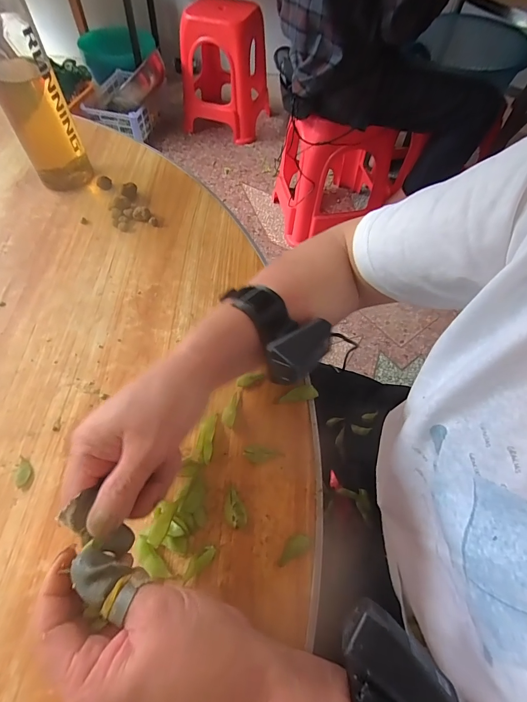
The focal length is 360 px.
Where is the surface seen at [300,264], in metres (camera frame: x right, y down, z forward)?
(0.034, -0.079, 0.333)

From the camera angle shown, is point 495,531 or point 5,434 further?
point 5,434

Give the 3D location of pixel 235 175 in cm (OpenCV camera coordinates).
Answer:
(-12.7, -79.8, 165.1)

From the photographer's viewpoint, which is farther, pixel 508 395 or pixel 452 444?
pixel 452 444

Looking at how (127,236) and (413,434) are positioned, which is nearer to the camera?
(413,434)

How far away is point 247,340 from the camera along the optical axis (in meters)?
0.286

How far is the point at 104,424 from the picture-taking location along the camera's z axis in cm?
22.5

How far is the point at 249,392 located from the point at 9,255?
1.079ft

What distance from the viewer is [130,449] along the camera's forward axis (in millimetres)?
222

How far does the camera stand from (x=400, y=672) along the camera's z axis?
0.204 metres

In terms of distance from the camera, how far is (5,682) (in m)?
0.233

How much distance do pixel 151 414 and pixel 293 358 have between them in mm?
112

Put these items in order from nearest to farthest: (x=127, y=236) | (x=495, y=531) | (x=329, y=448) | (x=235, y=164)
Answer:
(x=495, y=531) < (x=127, y=236) < (x=329, y=448) < (x=235, y=164)

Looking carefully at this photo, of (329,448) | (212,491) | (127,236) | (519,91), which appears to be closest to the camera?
(212,491)

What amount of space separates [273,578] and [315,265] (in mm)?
260

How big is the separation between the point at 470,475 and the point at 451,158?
49.10 inches

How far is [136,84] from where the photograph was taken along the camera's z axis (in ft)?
5.110

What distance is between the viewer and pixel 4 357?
35.4cm

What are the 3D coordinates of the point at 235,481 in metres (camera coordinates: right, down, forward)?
(-0.023, 0.109, 0.303)

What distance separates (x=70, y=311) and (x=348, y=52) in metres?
0.991

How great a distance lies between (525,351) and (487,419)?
0.054m

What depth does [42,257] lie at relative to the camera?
422 millimetres

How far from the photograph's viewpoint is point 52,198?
1.558 feet
